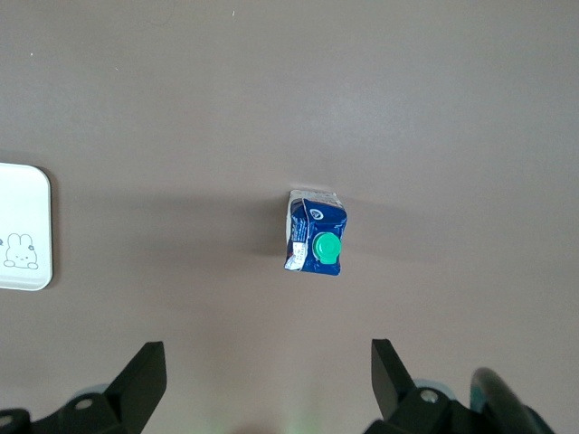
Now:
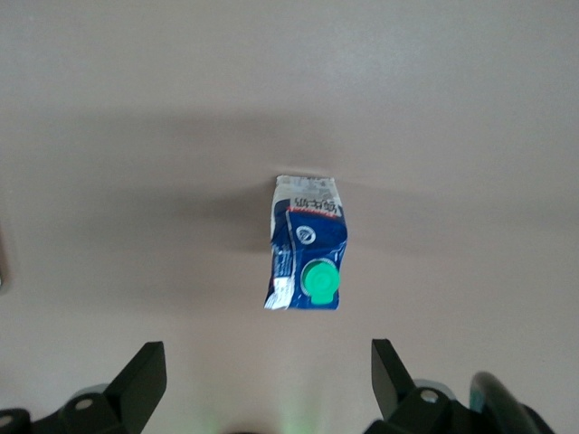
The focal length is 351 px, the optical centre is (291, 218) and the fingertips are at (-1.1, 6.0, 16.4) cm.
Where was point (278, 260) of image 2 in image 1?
[296, 228]
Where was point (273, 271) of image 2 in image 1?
[292, 238]
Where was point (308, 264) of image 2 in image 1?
[318, 234]
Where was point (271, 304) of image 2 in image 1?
[290, 264]
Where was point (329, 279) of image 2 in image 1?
[333, 245]
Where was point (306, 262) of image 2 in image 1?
[316, 233]
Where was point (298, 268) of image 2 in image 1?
[311, 237]
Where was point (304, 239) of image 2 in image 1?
[315, 216]
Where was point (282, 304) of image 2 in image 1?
[298, 265]
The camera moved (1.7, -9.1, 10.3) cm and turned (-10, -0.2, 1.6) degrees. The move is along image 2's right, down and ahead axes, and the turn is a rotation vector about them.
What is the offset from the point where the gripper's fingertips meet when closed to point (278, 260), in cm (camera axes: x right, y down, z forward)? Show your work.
Same point in image 1: (296, 228)
Lens distortion: small
Corrected for the turn = (296, 228) rotated by (10, 0.2, -1.6) degrees = (297, 166)
Shift in y = 166 - 260 = -94 px
Pixels from centre = 166 - 218 = -52 px
Depth = (focal length · move down - pixels from centre · move ahead) / shift = (351 · (-9.1) - (-52) · 10.3) / (-94) = (-3194.1 - (-535.6)) / (-94) = -2658.5 / (-94) = 28.3 cm
Right of the camera = (x - centre x) · depth / focal length = (278 - 291) · 28.3 / 351 = -1.0 cm
Down from the camera = (y - centre y) · depth / focal length = (260 - 218) · 28.3 / 351 = 3.4 cm
From the fingertips = (right, down, depth) - fingertips = (-1.0, 3.4, 28.3) - (-1.1, 6.0, 16.4) = (0.1, -2.6, 11.9) cm
Between the fingers? no
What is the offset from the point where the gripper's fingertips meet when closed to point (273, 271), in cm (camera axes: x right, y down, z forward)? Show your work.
Same point in image 1: (292, 238)
Lens distortion: small
Corrected for the turn = (292, 238) rotated by (10, 0.2, -1.6) degrees = (293, 176)
Shift in y = 176 - 271 = -95 px
Pixels from centre = 176 - 218 = -42 px
Depth = (focal length · move down - pixels from centre · move ahead) / shift = (351 · (-9.1) - (-42) · 10.3) / (-95) = (-3194.1 - (-432.6)) / (-95) = -2761.5 / (-95) = 29.1 cm
Right of the camera = (x - centre x) · depth / focal length = (273 - 291) · 29.1 / 351 = -1.5 cm
Down from the camera = (y - centre y) · depth / focal length = (271 - 218) · 29.1 / 351 = 4.4 cm
From the fingertips = (right, down, depth) - fingertips = (-1.5, 4.4, 29.1) - (-1.1, 6.0, 16.4) = (-0.4, -1.6, 12.7) cm
Between the fingers? no
